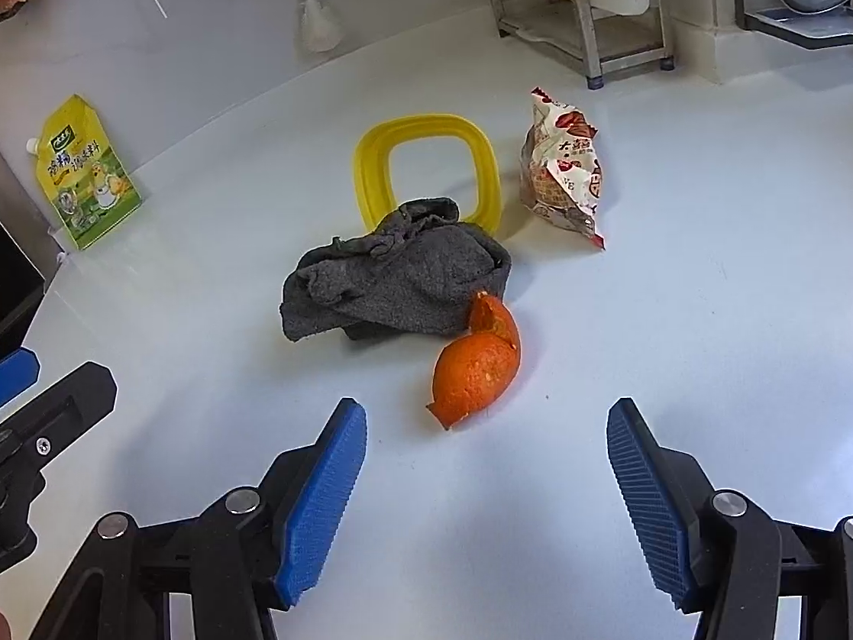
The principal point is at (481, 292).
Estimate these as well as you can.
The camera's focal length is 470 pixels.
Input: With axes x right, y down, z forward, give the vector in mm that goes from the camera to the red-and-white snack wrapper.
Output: (35, -60, 210)
